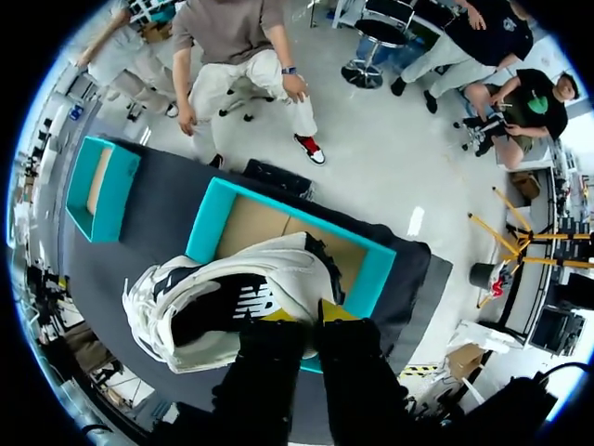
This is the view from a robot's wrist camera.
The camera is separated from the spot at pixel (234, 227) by 45.1 centimeters.
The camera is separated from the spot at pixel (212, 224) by 37.6 centimeters.
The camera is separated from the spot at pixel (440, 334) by 132.2 centimeters.
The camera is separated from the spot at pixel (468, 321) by 132.0 centimeters.
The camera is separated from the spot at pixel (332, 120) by 127.4 centimeters.
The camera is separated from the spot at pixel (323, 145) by 126.3 centimeters.
